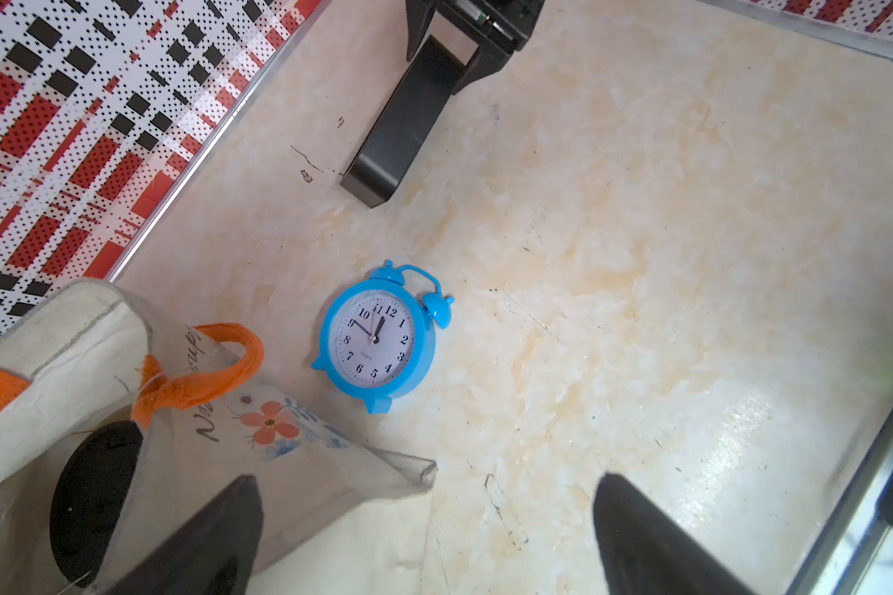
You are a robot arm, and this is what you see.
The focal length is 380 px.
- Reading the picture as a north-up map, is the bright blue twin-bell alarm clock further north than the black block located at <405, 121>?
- no
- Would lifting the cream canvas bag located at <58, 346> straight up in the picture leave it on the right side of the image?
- no
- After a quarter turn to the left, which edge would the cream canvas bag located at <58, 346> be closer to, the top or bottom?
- bottom
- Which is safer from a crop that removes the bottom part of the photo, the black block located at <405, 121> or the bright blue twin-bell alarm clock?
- the black block
